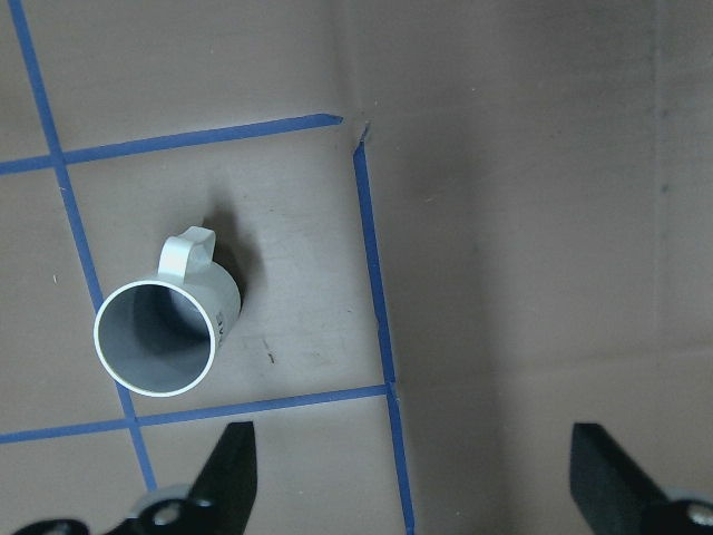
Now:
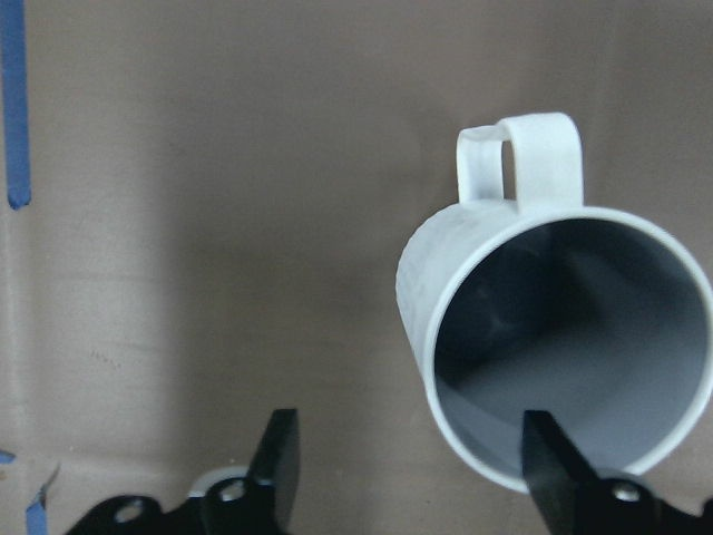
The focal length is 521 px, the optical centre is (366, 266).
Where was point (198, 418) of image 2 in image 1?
[453, 47]
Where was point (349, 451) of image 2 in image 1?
[549, 50]
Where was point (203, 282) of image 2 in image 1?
out of view
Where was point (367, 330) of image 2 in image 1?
out of view
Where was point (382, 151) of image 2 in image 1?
out of view
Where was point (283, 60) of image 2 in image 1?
out of view
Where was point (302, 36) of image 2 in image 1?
out of view
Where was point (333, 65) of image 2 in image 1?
out of view
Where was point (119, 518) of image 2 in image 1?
on the gripper
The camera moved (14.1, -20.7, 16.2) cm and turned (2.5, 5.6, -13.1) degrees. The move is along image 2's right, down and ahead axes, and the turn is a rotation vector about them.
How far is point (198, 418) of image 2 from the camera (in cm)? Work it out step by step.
Same point in image 1: (453, 47)
Lens distortion: small
With the camera's turn undone = (453, 47) rotated by (-2.5, -5.6, 13.1) degrees = (444, 95)
Shift in y = 95 − 418 = -323 px
Pixels from centre = 95 − 266 = -171 px
Depth = (focal length × move down − pixels from centre × move ahead) ÷ shift = (521 × (-20.7) − (-171) × 16.2) ÷ (-323) = (-10784.7 − (-2770.2)) ÷ (-323) = -8014.5 ÷ (-323) = 24.8 cm
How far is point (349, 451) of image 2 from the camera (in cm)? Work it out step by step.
Same point in image 1: (549, 50)
Lens distortion: small
With the camera's turn undone = (549, 50) rotated by (-2.5, -5.6, 13.1) degrees = (531, 121)
Shift in y = 121 − 451 = -330 px
Pixels from centre = 121 − 266 = -145 px
Depth = (focal length × move down − pixels from centre × move ahead) ÷ shift = (521 × (-20.7) − (-145) × 16.2) ÷ (-330) = (-10784.7 − (-2349)) ÷ (-330) = -8435.7 ÷ (-330) = 25.6 cm
